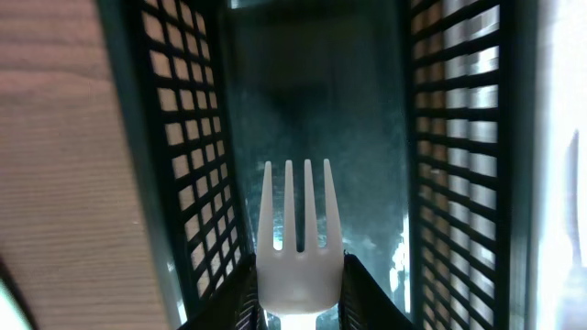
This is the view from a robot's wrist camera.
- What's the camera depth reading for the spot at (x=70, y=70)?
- Around 17.1 centimeters
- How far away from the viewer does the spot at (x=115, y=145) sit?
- Around 17.9 centimeters
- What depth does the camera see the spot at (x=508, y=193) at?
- Around 10.0 centimeters
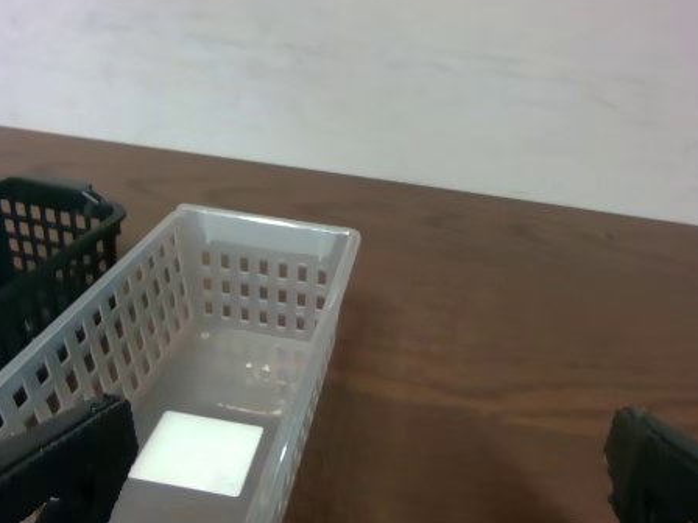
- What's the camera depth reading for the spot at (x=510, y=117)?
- Around 55.4 centimeters
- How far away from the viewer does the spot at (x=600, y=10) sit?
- Around 48.4 centimeters
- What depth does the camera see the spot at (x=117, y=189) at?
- Around 54.3 centimeters
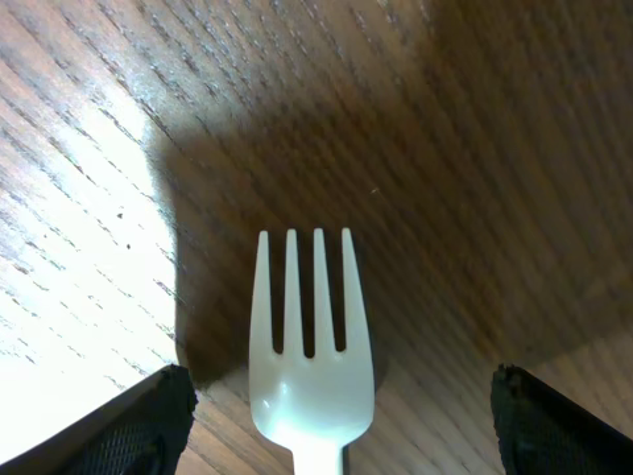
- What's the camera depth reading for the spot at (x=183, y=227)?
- Around 8.3 centimeters
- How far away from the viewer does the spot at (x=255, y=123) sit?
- Around 7.4 centimeters
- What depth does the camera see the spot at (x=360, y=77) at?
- Around 7.0 centimeters
